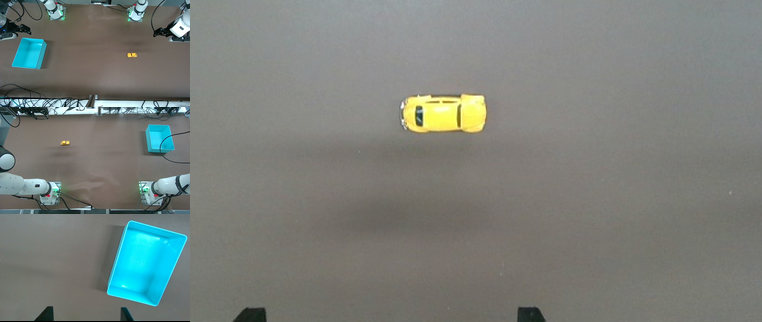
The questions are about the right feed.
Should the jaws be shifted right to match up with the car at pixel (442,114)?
yes
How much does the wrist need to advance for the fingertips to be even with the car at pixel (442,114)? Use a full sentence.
Depth-wise, along the approach, the car at pixel (442,114) lies in front of the fingers by 14.6in.
